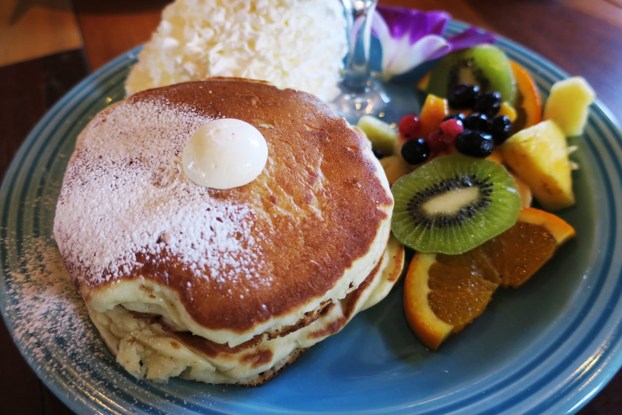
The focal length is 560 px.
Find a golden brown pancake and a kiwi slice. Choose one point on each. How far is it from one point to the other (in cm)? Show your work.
Golden brown pancake: pixel (223, 231), depth ≈ 18.8 cm
Kiwi slice: pixel (453, 204), depth ≈ 22.7 cm
Offset in the image plane ≈ 8.7 cm
Depth offset = 22.7 - 18.8 = 3.9 cm
Total distance = sqrt(offset in the image plane^2 + depth offset^2) = sqrt(8.7^2 + 3.9^2) = 9.5 cm
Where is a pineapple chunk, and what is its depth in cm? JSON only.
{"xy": [542, 163], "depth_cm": 23.4}
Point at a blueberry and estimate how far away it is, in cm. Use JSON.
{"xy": [475, 143], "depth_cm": 22.8}
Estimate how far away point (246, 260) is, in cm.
18.4
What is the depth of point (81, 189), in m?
0.203
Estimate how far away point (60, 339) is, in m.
0.195
